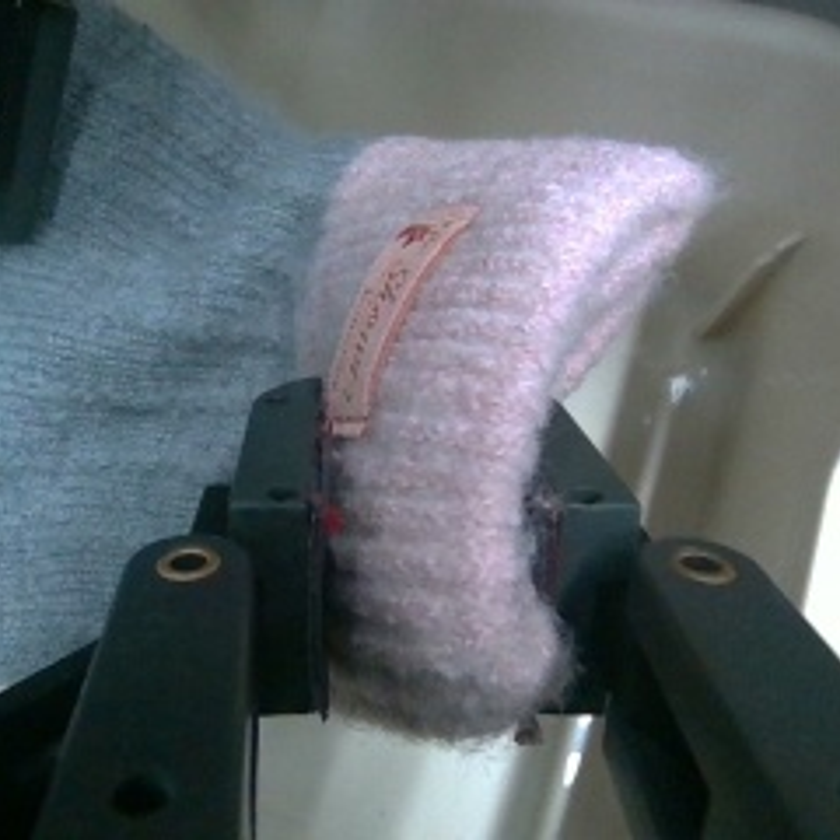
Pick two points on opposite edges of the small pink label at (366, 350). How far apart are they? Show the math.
Real size ≈ 3.2 cm
Edges: (326, 429), (438, 211)
Size in pixels = √((438 - 326)² + (429 - 211)²) = 245 px
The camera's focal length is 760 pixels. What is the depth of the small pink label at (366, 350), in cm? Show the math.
Distance = focal length × real size / size in pixels = 760 × 3.2 / 245 = 9.9 cm
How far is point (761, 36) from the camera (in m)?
0.115
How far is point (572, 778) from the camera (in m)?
0.158
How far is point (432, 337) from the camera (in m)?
0.090
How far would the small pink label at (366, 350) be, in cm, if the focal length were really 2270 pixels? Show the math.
Distance = focal length × real size / size in pixels = 2270 × 3.2 / 245 = 29.6 cm
